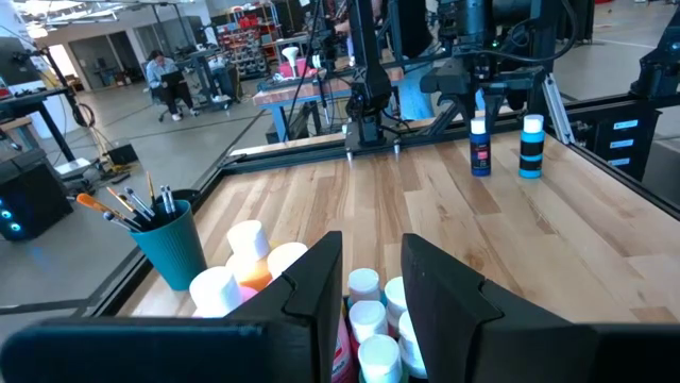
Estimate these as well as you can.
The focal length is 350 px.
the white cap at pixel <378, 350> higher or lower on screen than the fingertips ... lower
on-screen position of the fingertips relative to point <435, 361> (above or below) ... above
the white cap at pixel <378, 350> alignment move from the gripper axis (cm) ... right: 1; down: 11
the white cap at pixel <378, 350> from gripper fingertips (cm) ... 14
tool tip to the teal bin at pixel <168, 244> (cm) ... 40
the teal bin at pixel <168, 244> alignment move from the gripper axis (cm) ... left: 23; down: 15
